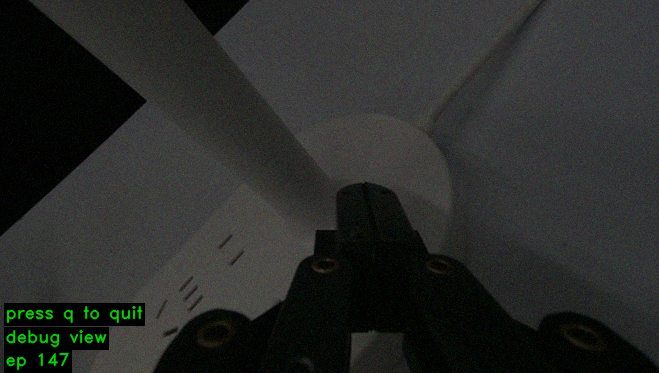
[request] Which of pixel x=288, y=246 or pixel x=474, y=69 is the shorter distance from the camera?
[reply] pixel x=288, y=246
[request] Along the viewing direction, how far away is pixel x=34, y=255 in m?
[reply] 0.298m
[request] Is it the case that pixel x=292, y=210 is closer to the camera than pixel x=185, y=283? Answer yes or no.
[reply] yes
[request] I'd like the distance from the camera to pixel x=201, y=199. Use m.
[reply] 0.227m
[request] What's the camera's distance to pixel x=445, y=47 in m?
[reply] 0.195m
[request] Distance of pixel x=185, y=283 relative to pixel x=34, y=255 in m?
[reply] 0.253m
